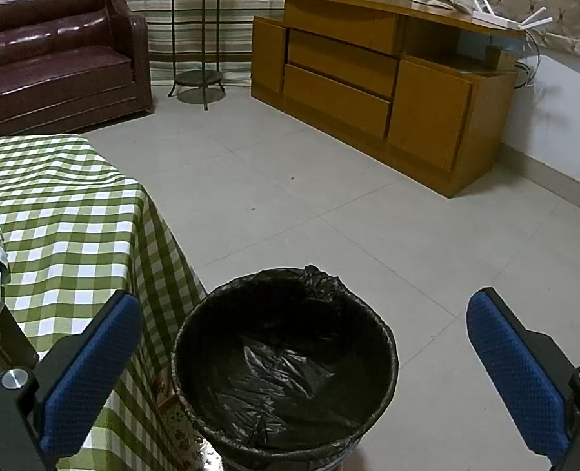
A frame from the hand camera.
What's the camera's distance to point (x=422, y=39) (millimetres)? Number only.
1303
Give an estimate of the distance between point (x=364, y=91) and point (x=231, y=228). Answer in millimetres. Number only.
769
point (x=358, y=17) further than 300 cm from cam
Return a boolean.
false
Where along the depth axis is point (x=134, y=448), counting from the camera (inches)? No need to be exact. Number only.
8
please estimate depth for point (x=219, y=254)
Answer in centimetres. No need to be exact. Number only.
114
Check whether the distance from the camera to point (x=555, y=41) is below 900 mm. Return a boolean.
false
